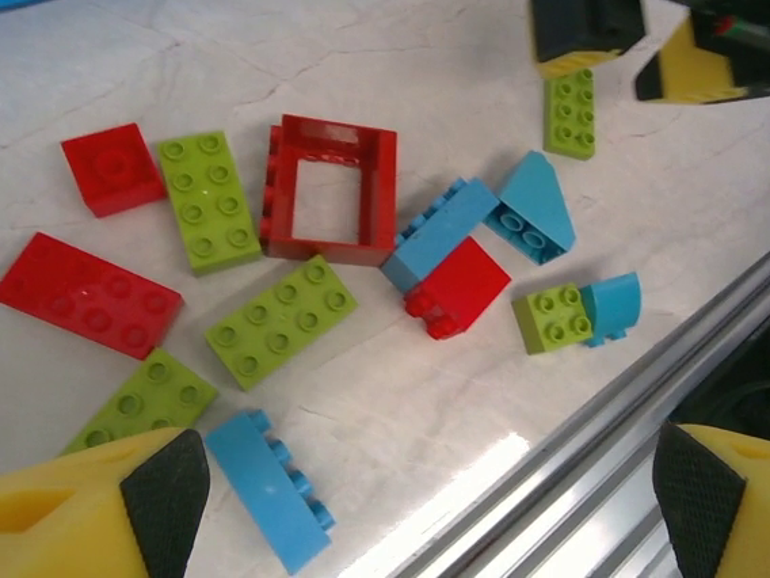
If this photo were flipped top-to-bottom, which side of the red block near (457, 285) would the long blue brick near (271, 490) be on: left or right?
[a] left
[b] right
a
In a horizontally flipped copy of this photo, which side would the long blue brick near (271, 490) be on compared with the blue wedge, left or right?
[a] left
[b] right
b
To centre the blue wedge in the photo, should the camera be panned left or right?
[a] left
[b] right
b
